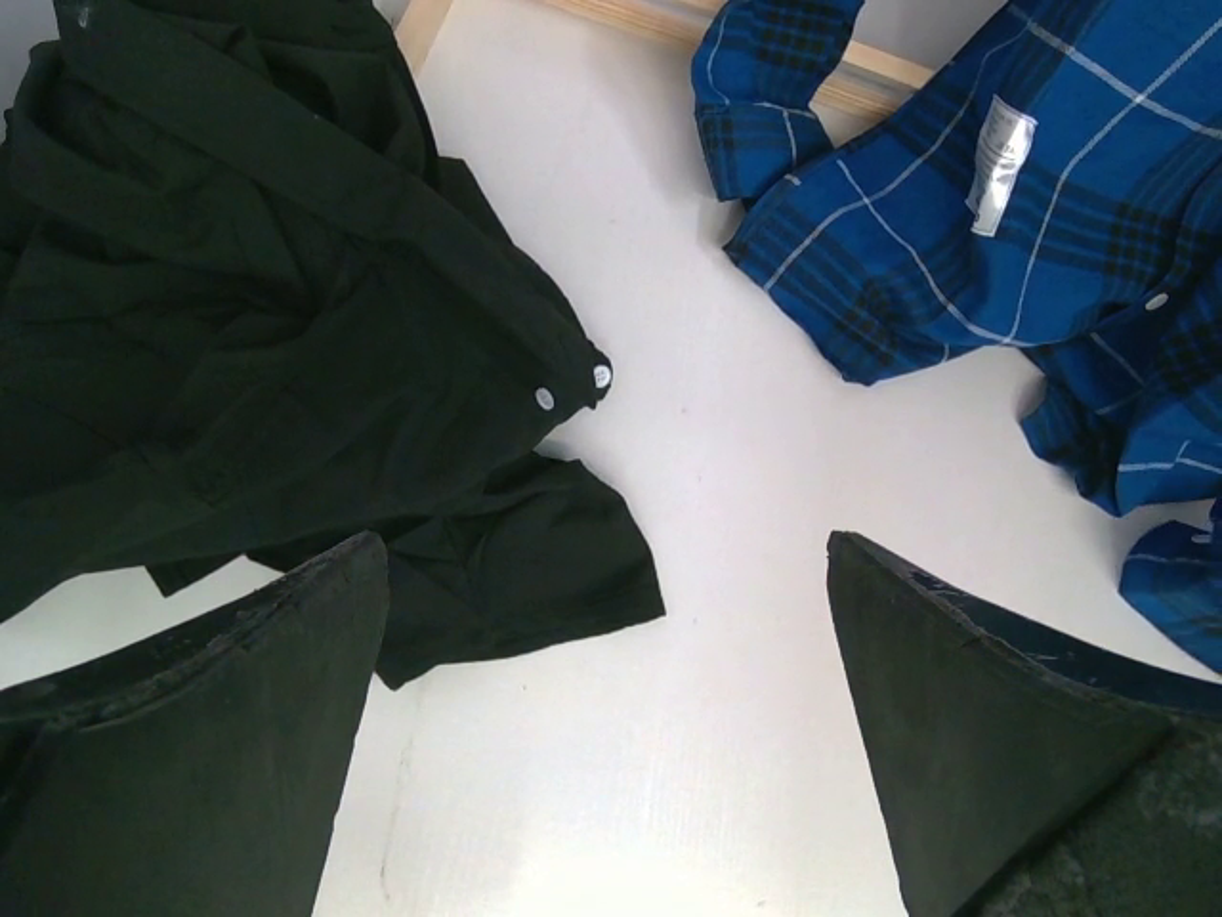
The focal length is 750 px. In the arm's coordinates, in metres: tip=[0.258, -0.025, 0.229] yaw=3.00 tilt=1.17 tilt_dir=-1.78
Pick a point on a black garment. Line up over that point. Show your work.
Black garment: at (281, 342)
Where the gripper would land: (541, 626)
Error right in the picture ≈ -0.105 m
Error up in the picture ≈ 0.096 m
Picture right, in the arm's axes = (cos(yaw), sin(yaw)) = (cos(3.00), sin(3.00)) = (-0.990, 0.141)
Picture up, in the arm's axes = (-sin(yaw), cos(yaw)) = (-0.141, -0.990)
Move = error right × picture right + error up × picture up = -0.105 × (-0.990, 0.141) + 0.096 × (-0.141, -0.990) = (0.090, -0.110) m
Target = tip + move = (0.258, -0.025) + (0.090, -0.110) = (0.348, -0.135) m
Distance to move = √(0.090² + (-0.110)²) = 0.142 m
Already lined up (within 0.02 m)? 0.142 ≥ 0.02, so no
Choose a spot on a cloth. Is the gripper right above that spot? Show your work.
Cloth: at (1028, 209)
Where the gripper would land: (541, 626)
Error right in the picture ≈ 0.234 m
Error up in the picture ≈ 0.200 m
Picture right, in the arm's axes = (cos(yaw), sin(yaw)) = (cos(3.00), sin(3.00)) = (-0.990, 0.141)
Picture up, in the arm's axes = (-sin(yaw), cos(yaw)) = (-0.141, -0.990)
Move = error right × picture right + error up × picture up = 0.234 × (-0.990, 0.141) + 0.200 × (-0.141, -0.990) = (-0.260, -0.165) m
Target = tip + move = (0.258, -0.025) + (-0.260, -0.165) = (-0.002, -0.190) m
Distance to move = √((-0.260)² + (-0.165)²) = 0.308 m
Lined up (within 0.02 m)? 0.308 ≥ 0.02, so no
